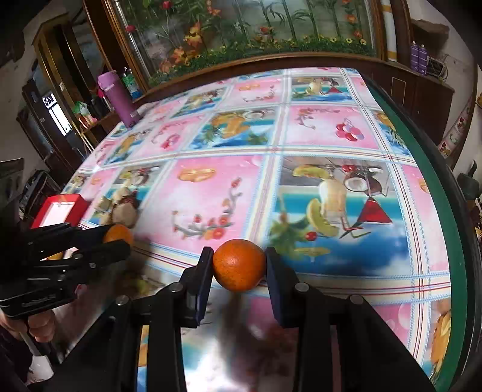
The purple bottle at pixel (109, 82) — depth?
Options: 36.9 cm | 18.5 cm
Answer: 36.9 cm
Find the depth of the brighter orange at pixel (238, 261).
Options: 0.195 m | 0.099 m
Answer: 0.099 m
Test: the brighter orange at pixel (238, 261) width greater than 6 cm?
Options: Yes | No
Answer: No
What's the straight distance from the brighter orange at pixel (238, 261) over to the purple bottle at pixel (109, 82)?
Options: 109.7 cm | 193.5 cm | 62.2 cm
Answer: 62.2 cm
